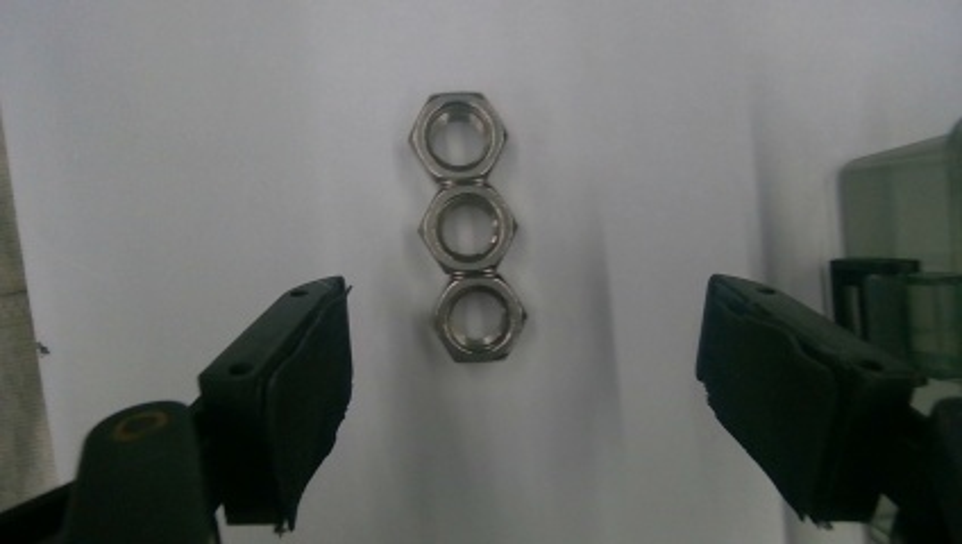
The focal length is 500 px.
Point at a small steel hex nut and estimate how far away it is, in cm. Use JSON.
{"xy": [452, 107], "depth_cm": 11.6}
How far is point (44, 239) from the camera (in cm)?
12.1
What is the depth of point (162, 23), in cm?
12.0
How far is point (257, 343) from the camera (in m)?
0.070
